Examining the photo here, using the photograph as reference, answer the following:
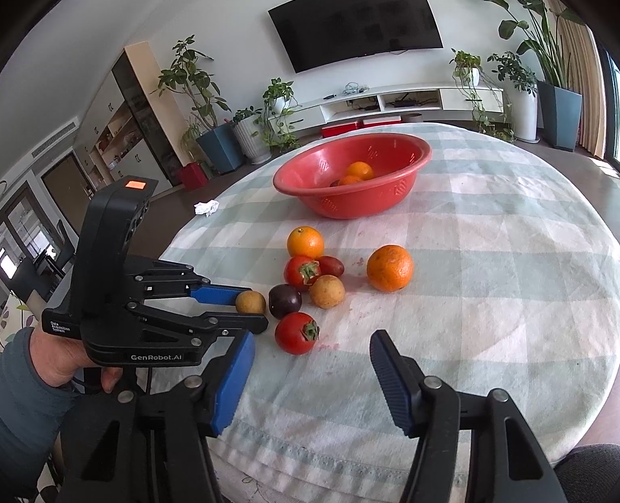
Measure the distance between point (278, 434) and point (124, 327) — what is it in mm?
121

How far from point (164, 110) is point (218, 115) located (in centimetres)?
83.8

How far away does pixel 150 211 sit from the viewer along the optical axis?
298.9 cm

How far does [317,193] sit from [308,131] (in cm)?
228.5

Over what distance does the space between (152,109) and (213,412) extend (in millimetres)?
3426

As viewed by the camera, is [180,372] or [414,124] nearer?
[180,372]

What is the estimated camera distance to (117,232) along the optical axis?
0.101 metres

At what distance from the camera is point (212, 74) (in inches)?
77.96

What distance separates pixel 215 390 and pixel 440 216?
254 millimetres

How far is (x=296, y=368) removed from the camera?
165 millimetres

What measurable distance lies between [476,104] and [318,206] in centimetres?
191.5

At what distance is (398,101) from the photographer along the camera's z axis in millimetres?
1738

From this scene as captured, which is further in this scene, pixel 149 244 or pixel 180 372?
pixel 149 244

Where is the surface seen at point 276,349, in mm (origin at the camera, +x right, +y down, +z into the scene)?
(-27, 78, 183)

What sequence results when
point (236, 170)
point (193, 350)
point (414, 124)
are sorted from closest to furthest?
point (193, 350), point (414, 124), point (236, 170)

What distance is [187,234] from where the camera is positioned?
0.410m

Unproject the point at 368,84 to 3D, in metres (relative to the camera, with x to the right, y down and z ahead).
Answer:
(0.526, -1.542, 1.823)

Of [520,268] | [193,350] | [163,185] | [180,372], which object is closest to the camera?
[193,350]

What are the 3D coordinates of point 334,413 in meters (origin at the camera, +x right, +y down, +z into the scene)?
(0.015, 0.099, 0.127)

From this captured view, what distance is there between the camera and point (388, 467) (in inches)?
3.55

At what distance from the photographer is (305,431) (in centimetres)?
12.2

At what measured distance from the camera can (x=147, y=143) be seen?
2670 mm

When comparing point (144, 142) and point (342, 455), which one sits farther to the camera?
point (144, 142)
